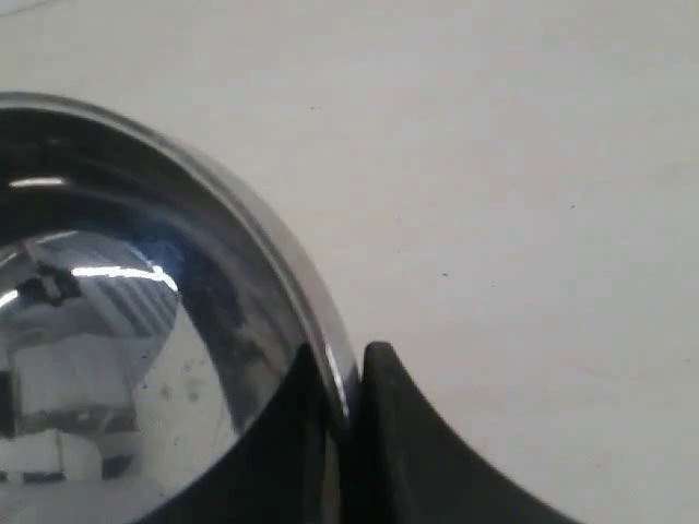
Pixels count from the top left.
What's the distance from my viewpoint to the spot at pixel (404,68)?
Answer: I'd say 24.9 centimeters.
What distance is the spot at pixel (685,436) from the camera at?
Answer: 20.3 centimeters or so.
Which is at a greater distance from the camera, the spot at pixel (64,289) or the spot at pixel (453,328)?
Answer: The spot at pixel (453,328) sits farther back.
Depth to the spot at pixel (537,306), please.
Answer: The depth is 22.1 centimeters.
